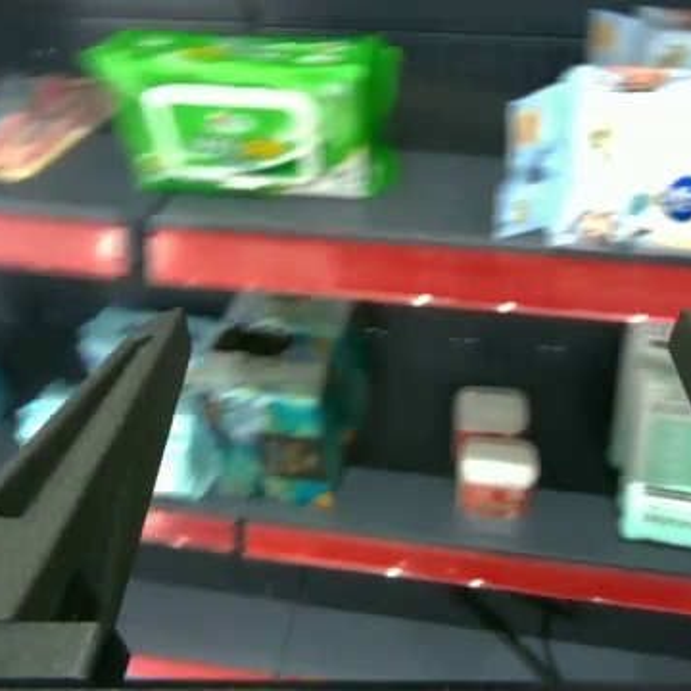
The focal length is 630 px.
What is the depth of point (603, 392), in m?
0.827
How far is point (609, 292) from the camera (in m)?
0.425
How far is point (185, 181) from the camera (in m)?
0.471
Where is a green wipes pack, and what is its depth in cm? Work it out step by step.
Location: (254, 112)
Opposite edges: (120, 110), (388, 118)
Apparent size = sqrt((388 - 120)^2 + (118 - 110)^2) = 268 px
True size: about 19.0 cm
Depth = focal length * true size / apparent size = 630 * 19.0 / 268 = 44.7 cm
